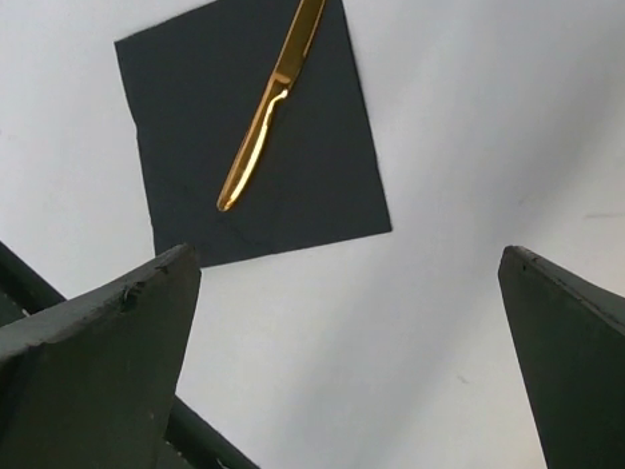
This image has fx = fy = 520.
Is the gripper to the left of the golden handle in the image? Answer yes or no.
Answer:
No
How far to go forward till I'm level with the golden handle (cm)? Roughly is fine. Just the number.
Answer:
18
